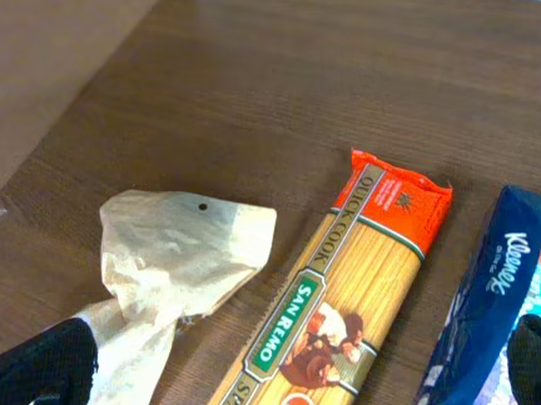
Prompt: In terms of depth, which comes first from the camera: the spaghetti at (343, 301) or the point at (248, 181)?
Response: The spaghetti at (343, 301), I think.

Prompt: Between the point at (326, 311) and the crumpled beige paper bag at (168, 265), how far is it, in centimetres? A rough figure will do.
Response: Roughly 12 centimetres in a straight line.

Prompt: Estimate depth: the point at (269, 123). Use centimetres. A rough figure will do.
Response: Around 42 centimetres.

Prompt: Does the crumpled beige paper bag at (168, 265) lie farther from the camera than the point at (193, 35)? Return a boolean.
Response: false

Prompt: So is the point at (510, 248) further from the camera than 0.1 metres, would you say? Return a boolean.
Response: true

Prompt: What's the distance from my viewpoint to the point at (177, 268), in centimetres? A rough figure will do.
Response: 31 centimetres or so.

